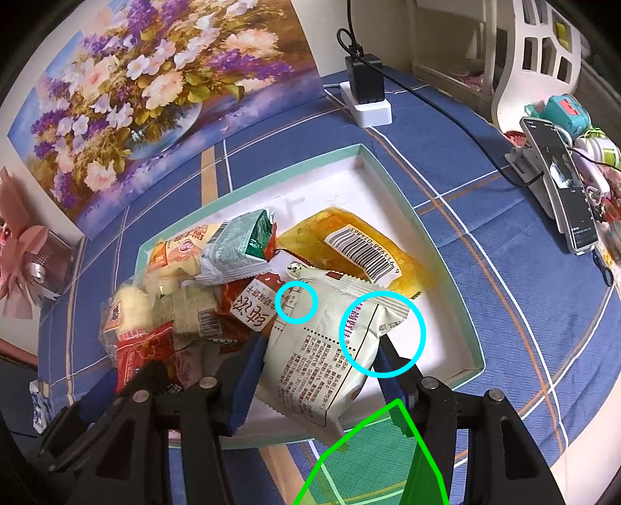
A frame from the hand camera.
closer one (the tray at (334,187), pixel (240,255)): Pixel (240,255)
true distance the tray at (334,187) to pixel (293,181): 1.7 in
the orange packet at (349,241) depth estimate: 6.0 in
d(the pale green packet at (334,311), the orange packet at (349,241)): 2.4 in
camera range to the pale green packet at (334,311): 4.2 in
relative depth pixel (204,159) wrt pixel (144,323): 7.0 in
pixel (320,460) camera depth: 5.6 in
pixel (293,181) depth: 9.5 in
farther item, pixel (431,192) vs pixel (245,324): Pixel (431,192)
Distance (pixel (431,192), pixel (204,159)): 13.7 in
